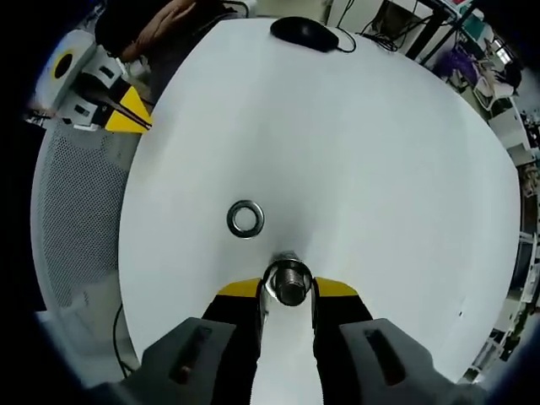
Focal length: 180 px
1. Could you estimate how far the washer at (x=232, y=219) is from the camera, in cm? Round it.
I'd say 16 centimeters.
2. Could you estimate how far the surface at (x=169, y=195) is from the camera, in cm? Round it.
I'd say 17 centimeters.
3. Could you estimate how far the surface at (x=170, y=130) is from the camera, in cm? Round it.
I'd say 18 centimeters.
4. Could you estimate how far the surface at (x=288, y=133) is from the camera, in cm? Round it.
I'd say 18 centimeters.
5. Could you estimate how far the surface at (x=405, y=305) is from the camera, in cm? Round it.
I'd say 15 centimeters.
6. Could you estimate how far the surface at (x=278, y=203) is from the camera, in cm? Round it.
I'd say 17 centimeters.
